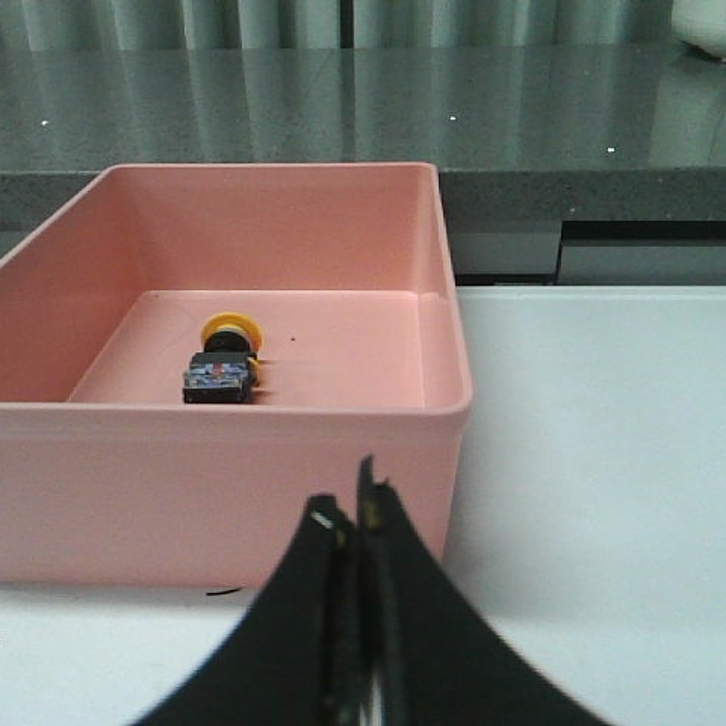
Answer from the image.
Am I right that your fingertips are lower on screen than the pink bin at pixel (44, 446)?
Yes.
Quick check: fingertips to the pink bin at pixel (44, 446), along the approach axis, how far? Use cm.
Approximately 15.5 cm.
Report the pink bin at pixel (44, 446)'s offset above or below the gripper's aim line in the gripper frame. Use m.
0.065 m down.
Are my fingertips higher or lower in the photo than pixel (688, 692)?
Higher.
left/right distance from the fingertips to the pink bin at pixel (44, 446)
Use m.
0.117 m left.
